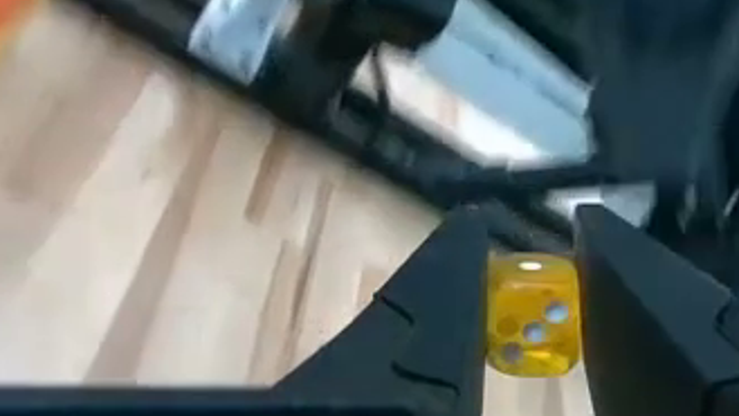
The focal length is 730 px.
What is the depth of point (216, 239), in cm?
42.2
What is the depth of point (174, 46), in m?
0.49
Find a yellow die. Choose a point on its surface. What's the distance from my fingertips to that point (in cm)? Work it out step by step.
Where the fingertips would meet: pixel (534, 233), depth ≈ 11.0 cm
Yellow die: pixel (533, 288), depth ≈ 9.9 cm
Forward = object depth − fingertip depth = 9.9 − 11.0 = -1.1 cm
Right of the fingertips ≈ -0.1 cm
Down from the fingertips ≈ 0.6 cm
Distance = √(forward² + right² + down²) = √((-1.1)² + (-0.1)² + 0.6²) = 1.3 cm
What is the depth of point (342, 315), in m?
0.45
